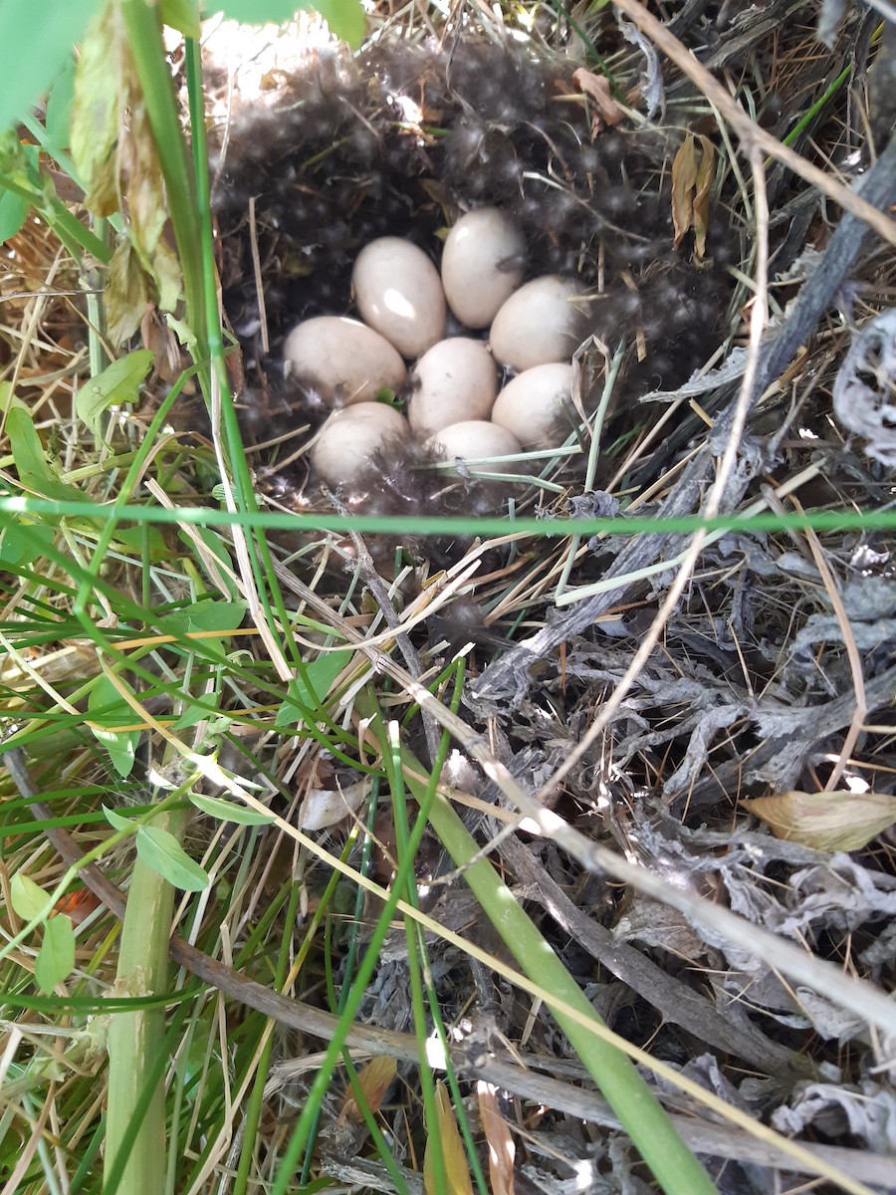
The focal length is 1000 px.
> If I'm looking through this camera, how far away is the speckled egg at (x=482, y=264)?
45.4 cm
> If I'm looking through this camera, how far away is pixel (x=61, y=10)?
21.3 cm
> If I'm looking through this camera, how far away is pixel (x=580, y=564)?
38.0 cm
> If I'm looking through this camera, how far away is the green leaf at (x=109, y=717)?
33.4 cm
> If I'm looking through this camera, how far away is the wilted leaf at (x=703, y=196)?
39.4 cm
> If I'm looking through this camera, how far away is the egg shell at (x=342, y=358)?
45.5 cm
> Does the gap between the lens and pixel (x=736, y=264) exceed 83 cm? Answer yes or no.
No
